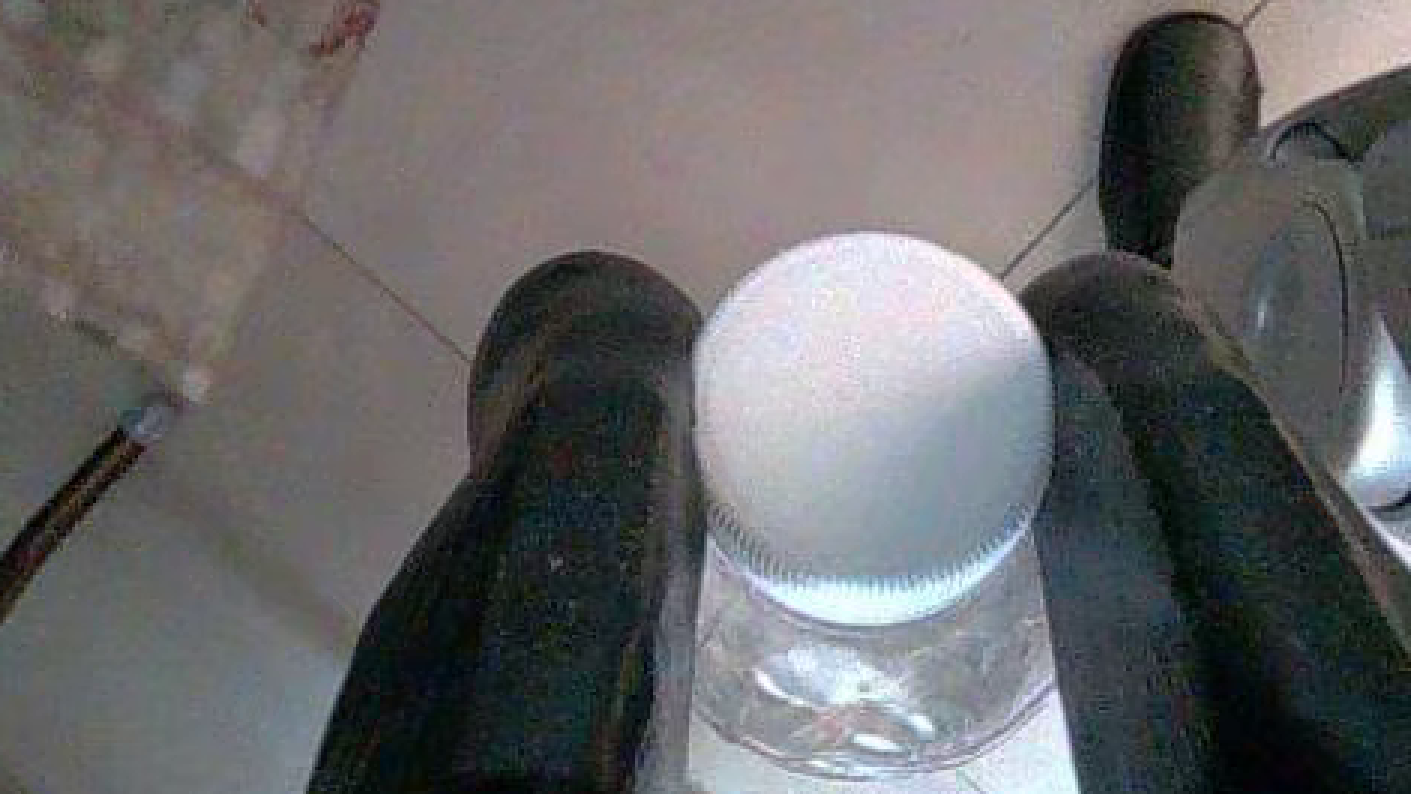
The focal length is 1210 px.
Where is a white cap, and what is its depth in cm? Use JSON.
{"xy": [873, 376], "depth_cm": 8.7}
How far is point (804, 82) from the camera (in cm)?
61.7
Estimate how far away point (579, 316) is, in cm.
8.5
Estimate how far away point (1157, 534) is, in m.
0.067
